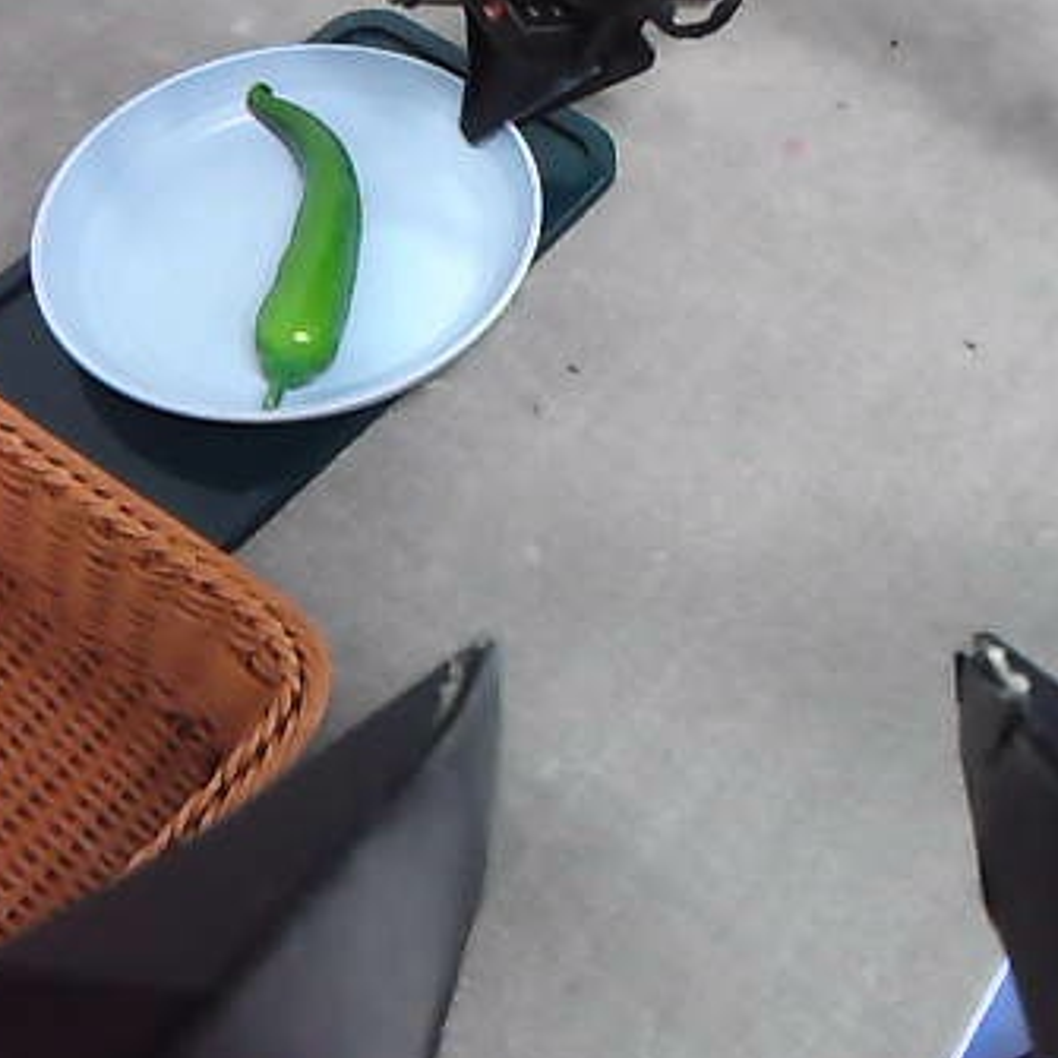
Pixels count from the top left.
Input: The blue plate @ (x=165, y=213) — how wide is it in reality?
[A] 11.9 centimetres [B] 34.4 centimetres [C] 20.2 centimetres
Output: [C]
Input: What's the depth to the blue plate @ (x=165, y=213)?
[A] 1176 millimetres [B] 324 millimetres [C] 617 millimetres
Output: [C]
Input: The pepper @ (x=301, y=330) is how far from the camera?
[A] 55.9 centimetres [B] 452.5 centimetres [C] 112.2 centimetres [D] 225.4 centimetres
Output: [A]
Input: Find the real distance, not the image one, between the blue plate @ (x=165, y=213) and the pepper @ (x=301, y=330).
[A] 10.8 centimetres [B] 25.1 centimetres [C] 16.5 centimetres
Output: [A]
